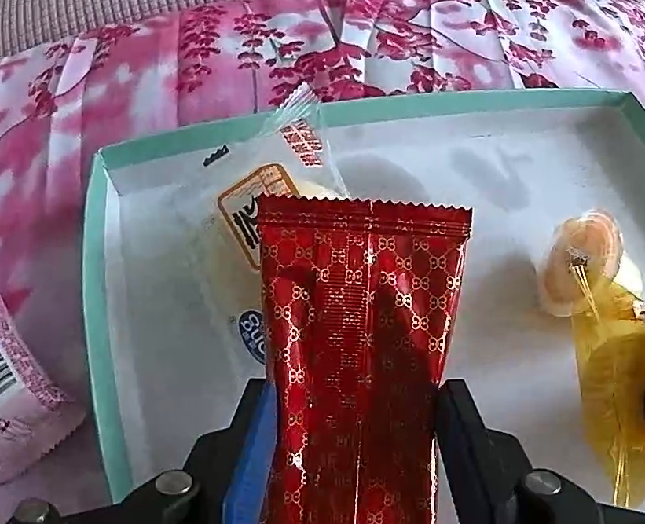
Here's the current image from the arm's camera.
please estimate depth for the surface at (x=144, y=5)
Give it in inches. 11.2
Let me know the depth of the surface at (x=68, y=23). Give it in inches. 10.9
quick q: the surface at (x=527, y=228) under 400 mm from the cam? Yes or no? yes
